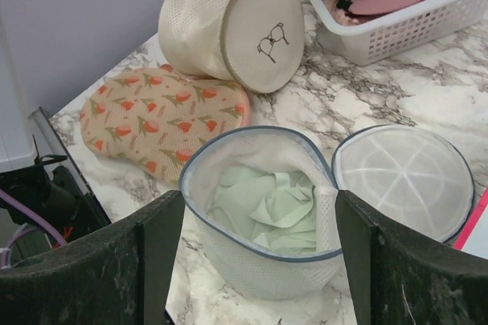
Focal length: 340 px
### Tell me whether the jaws would still fall short of the laundry bag at pixel <230, 23> once pushed 43 cm along their axis. True or false?
false

### Would the gripper still be short of the lid at pixel <262, 31> after advancing 17 cm in the direction it points? True or false?
true

### How far to the left or right of where the gripper is pointing is the laundry bag at pixel <230, 23>? Round it.
4 cm to the left

### fingertips to the pale green silky garment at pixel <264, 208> under 31 cm? True or false?
true

